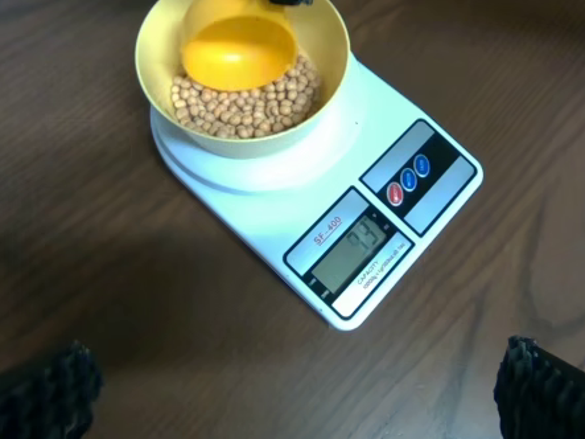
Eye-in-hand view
farthest of the bowl at x=250, y=111 and the spot at pixel x=497, y=3 = spot at pixel x=497, y=3
farther from lens, the spot at pixel x=528, y=151 or the spot at pixel x=223, y=151 = spot at pixel x=528, y=151
nearest to cam (the spot at pixel x=226, y=213|the spot at pixel x=16, y=427) = spot at pixel x=16, y=427
depth at the spot at pixel x=482, y=239 (centimetres) = 29
depth reading for the spot at pixel x=214, y=250 (centimetres) = 28
